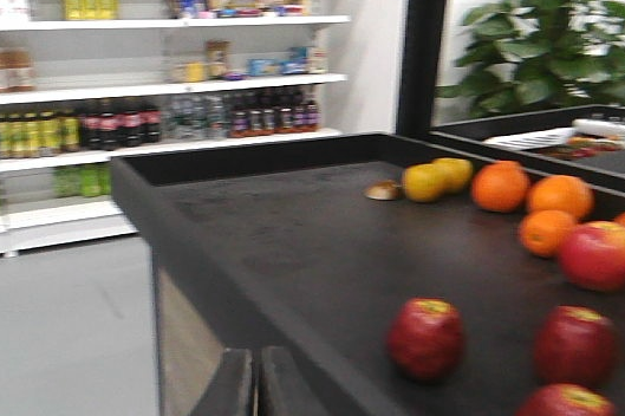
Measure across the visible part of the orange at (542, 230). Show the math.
Real size ≈ 7.1 cm
Edge pixels: (529, 250), (557, 210)
Size in the image = √((557 - 529)² + (250 - 210)²) = 49 px
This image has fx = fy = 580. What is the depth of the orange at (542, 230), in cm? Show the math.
Distance = focal length × real size / size in the image = 580 × 7.1 / 49 = 84.0 cm
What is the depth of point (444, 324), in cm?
56.2
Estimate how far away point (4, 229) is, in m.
2.640
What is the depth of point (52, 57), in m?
2.834
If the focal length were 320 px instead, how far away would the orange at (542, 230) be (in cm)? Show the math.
Distance = focal length × real size / size in the image = 320 × 7.1 / 49 = 46.4 cm
